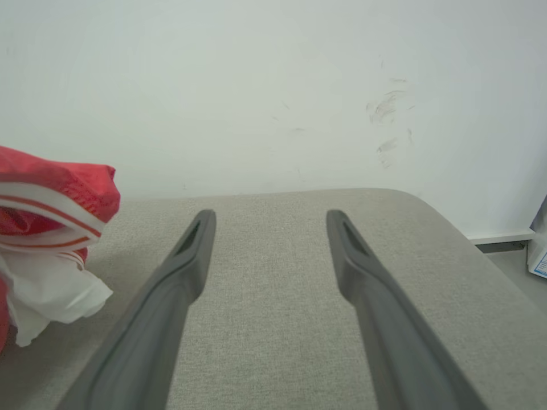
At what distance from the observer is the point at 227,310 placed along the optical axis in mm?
277

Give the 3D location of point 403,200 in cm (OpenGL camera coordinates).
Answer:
(22.6, 0.9, -48.9)

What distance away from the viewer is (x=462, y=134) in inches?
25.65

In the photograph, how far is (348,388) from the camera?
22.1cm

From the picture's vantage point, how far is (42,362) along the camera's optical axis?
9.06 inches

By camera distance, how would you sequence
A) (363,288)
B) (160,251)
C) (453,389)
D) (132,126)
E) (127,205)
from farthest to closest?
(132,126)
(127,205)
(160,251)
(363,288)
(453,389)

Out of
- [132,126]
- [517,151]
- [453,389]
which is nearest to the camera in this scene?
[453,389]

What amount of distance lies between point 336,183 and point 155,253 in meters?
0.47

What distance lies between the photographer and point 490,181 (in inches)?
28.71

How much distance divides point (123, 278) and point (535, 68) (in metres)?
0.88

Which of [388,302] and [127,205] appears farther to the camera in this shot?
[127,205]

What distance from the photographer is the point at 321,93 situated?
22.72 inches

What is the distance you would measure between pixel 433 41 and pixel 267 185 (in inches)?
17.79

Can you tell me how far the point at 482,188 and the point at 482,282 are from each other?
542 millimetres

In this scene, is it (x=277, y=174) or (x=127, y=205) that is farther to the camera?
(x=277, y=174)

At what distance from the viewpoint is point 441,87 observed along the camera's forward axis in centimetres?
59.2

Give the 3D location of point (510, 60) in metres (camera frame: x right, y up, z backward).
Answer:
(0.505, 0.308, -0.575)

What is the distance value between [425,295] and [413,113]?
0.46 metres

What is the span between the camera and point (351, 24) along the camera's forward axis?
0.52 meters

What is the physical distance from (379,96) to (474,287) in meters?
0.43

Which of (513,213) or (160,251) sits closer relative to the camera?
(160,251)

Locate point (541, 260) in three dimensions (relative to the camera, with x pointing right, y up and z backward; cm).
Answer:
(72.1, -15.0, -73.4)

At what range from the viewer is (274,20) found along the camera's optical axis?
0.50 metres
